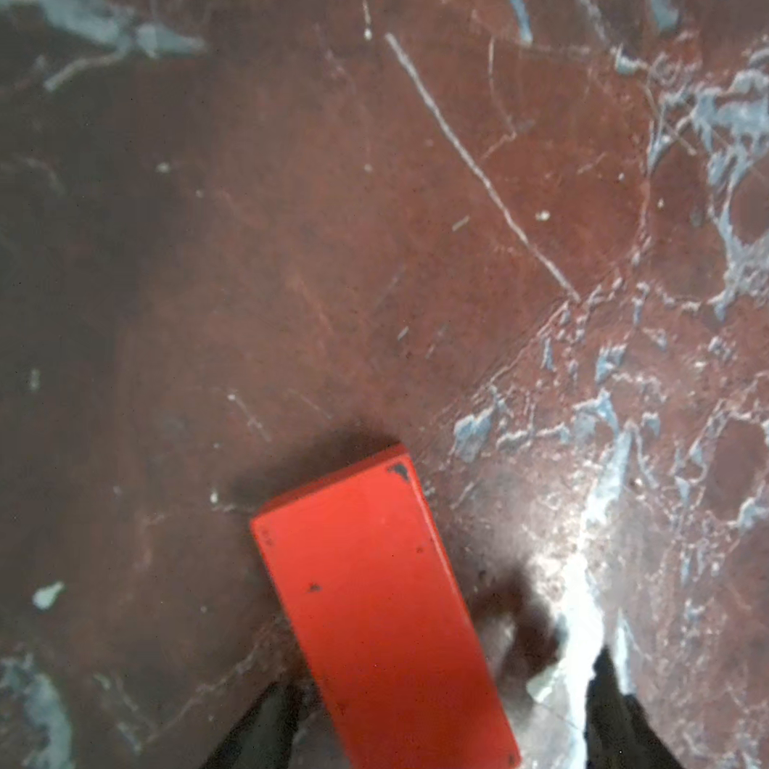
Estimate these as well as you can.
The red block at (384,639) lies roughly 20 mm from the fingertips.
